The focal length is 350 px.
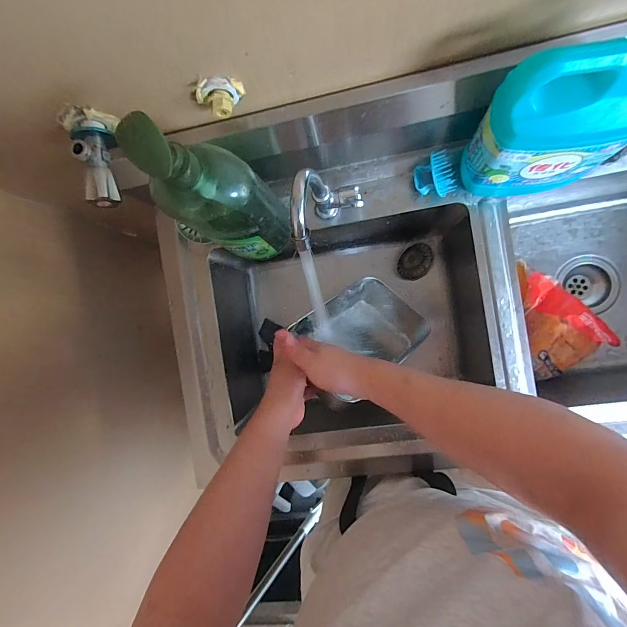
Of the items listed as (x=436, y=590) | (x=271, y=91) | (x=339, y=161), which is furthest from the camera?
(x=339, y=161)

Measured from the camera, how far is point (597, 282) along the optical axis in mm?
687

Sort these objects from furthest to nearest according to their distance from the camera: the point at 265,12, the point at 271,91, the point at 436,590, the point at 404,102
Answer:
the point at 404,102
the point at 271,91
the point at 265,12
the point at 436,590

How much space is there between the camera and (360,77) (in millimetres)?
378

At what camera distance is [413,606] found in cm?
22.9

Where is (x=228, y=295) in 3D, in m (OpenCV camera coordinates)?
(-0.167, -0.035, 0.678)

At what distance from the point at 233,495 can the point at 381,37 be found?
0.497m

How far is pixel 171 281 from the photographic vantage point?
0.571 meters

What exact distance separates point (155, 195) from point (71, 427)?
1.697ft

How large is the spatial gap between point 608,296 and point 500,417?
0.574 metres

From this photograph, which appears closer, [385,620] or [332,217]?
[385,620]

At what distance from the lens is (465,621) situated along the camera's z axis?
212 mm

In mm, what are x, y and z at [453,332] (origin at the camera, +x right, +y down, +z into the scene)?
(283, 39, 698)

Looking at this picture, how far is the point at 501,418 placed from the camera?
0.305 metres

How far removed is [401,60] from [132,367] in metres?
0.752

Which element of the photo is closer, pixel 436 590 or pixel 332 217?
pixel 436 590

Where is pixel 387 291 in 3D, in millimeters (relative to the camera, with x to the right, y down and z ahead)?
(134, -41, 628)

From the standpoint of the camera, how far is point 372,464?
1.752ft

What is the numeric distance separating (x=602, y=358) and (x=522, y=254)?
0.840ft

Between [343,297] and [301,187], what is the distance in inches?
12.49

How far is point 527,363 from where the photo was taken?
0.497 metres

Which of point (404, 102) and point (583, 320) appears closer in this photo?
point (404, 102)

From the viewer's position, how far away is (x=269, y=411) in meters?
0.429
